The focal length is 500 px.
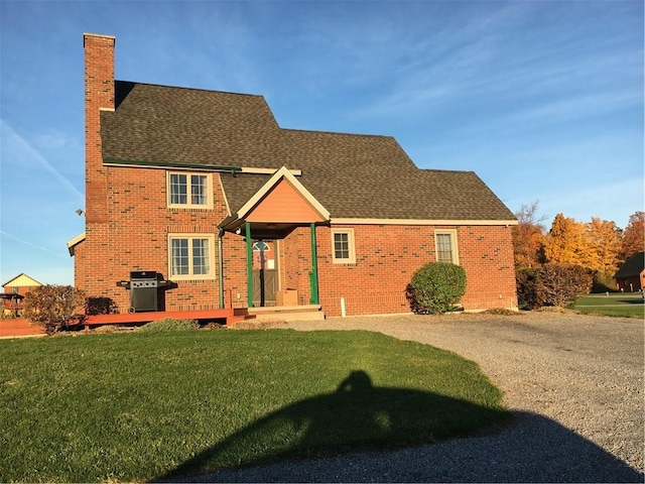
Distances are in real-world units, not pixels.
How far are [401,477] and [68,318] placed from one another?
1122 cm

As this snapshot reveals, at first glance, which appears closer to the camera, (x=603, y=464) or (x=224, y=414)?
(x=603, y=464)

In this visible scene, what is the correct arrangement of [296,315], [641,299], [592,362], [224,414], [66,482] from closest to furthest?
1. [66,482]
2. [224,414]
3. [592,362]
4. [296,315]
5. [641,299]

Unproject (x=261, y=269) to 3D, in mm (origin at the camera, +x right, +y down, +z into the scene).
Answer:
(-2160, 982, 17766)

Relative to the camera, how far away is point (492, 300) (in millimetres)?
19281

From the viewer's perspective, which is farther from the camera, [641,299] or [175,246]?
[641,299]

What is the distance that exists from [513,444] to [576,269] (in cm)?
1545

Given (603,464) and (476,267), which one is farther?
(476,267)

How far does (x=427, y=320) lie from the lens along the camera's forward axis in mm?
15602

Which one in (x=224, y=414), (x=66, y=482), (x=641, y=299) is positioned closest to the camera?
(x=66, y=482)

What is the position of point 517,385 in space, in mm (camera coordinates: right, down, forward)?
(2769, 2039, 7121)

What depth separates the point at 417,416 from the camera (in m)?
5.49

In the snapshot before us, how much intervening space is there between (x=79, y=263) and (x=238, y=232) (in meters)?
5.49

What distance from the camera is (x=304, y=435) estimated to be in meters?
4.95

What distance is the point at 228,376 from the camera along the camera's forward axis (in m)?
7.23

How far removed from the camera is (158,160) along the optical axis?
1625 cm

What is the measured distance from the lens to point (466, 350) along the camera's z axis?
996 cm

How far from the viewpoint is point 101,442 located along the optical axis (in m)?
4.85

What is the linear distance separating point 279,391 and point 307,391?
0.36m

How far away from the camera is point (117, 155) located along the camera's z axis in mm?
15844

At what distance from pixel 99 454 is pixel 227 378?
2.64 m

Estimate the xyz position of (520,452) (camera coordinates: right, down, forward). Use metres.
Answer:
(1.83, 1.94, 4.64)

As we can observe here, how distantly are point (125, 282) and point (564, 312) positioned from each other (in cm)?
1483
